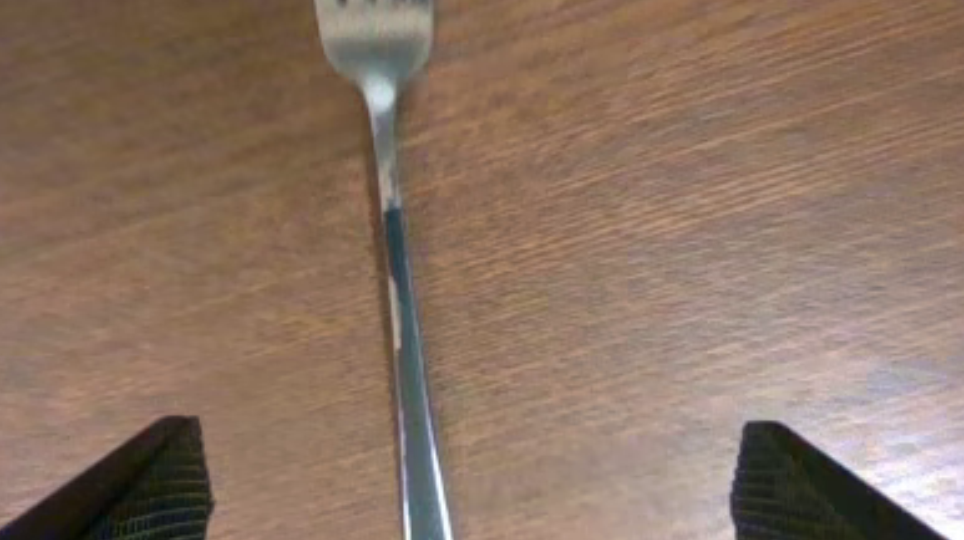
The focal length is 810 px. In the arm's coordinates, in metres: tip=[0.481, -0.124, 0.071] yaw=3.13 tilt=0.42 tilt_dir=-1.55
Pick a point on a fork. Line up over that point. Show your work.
Fork: at (377, 18)
Where the gripper would land: (467, 321)
Offset right in the image ≈ -0.020 m
Offset up in the image ≈ 0.065 m
Image right, in the arm's axes = (cos(yaw), sin(yaw)) = (cos(3.13), sin(3.13)) = (-1.000, 0.012)
Image up, in the arm's axes = (-sin(yaw), cos(yaw)) = (-0.012, -1.000)
Move = offset right × image right + offset up × image up = -0.020 × (-1.000, 0.012) + 0.065 × (-0.012, -1.000) = (0.019, -0.065) m
Goal = tip + move = (0.481, -0.124) + (0.019, -0.065) = (0.500, -0.189) m
Length of the move = √(0.019² + (-0.065)²) = 0.068 m
Lined up before the move (within 0.02 m)? 0.068 ≥ 0.02, so no
